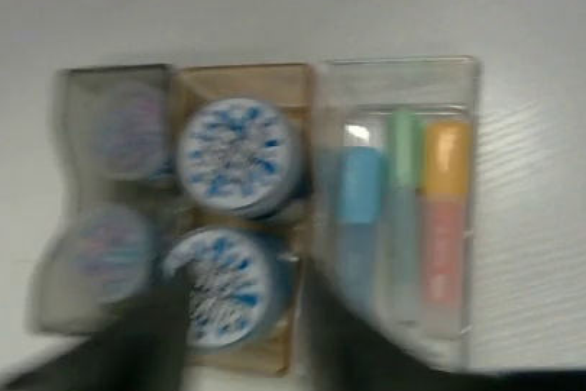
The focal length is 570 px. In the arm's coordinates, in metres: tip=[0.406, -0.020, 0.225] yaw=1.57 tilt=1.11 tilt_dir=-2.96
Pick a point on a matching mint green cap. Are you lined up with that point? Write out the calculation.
Matching mint green cap: pixel (404, 128)
Spot straight below the gripper: (378, 293)
Error right in the picture: about 0.020 m
Error up in the picture: about 0.096 m
Picture right, in the arm's axes = (cos(yaw), sin(yaw)) = (cos(1.57), sin(1.57)) = (0.001, 1.000)
Picture up, in the arm's axes = (-sin(yaw), cos(yaw)) = (-1.000, 0.001)
Move = error right * picture right + error up * picture up = 0.020 * (0.001, 1.000) + 0.096 * (-1.000, 0.001) = (-0.096, 0.020) m
Goal = tip + move = (0.406, -0.020) + (-0.096, 0.020) = (0.310, 0.000) m
Distance to move = sqrt((-0.096)^2 + 0.020^2) = 0.098 m
Lined up (within 0.02 m)? 0.098 >= 0.02, so no
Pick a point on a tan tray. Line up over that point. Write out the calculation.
Tan tray: pixel (282, 84)
Spot straight below the gripper: (378, 293)
Error right in the picture: about -0.033 m
Error up in the picture: about 0.106 m
Picture right, in the arm's axes = (cos(yaw), sin(yaw)) = (cos(1.57), sin(1.57)) = (0.001, 1.000)
Picture up, in the arm's axes = (-sin(yaw), cos(yaw)) = (-1.000, 0.001)
Move = error right * picture right + error up * picture up = -0.033 * (0.001, 1.000) + 0.106 * (-1.000, 0.001) = (-0.106, -0.033) m
Goal = tip + move = (0.406, -0.020) + (-0.106, -0.033) = (0.300, -0.053) m
Distance to move = sqrt((-0.106)^2 + (-0.033)^2) = 0.111 m
Lined up before moving (within 0.02 m)? 0.111 >= 0.02, so no
